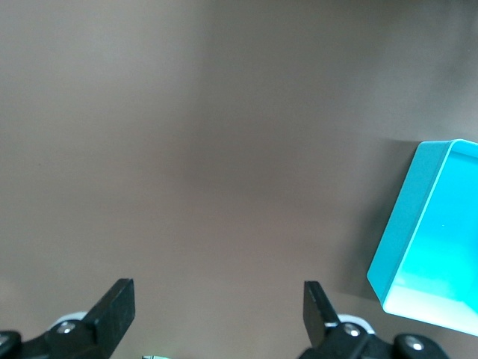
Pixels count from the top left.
Where does the blue box at pixel (414, 232) sit, left or right, with respect to the gripper?
=> right
Give me the depth of the blue box at pixel (414, 232). I need it in centimetres.
=> 47.9 centimeters
